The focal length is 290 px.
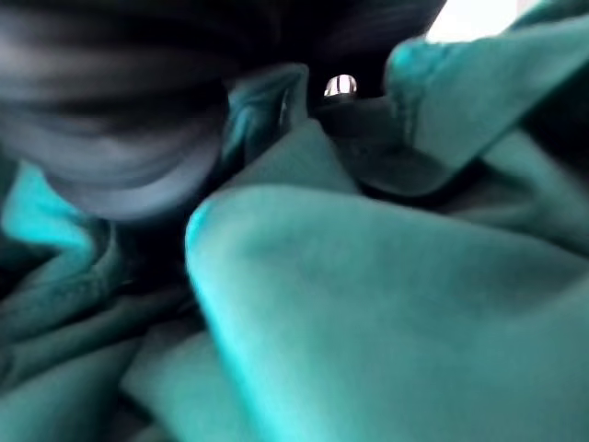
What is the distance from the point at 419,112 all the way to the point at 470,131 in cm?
1.3

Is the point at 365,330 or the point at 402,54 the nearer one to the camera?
the point at 365,330

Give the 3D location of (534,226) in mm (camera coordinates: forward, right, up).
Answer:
(61, 53, 2)

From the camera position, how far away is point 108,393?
2.37 inches

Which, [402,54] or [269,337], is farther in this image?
[402,54]

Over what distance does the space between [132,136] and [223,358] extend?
52mm

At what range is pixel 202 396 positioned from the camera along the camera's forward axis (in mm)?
54

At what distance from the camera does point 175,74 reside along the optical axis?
0.216 feet

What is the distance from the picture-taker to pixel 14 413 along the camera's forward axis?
0.06 metres

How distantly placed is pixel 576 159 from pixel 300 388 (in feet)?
0.25

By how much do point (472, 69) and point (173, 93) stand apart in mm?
68

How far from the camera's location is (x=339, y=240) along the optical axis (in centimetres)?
5.5

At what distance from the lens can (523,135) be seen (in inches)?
2.42

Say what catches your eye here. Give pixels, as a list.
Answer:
- teal garment [368,305]

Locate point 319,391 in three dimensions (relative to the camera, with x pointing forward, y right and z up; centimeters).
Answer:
(4.5, 0.6, -2.4)

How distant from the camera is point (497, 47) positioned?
63mm

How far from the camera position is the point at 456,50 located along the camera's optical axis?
0.07 meters
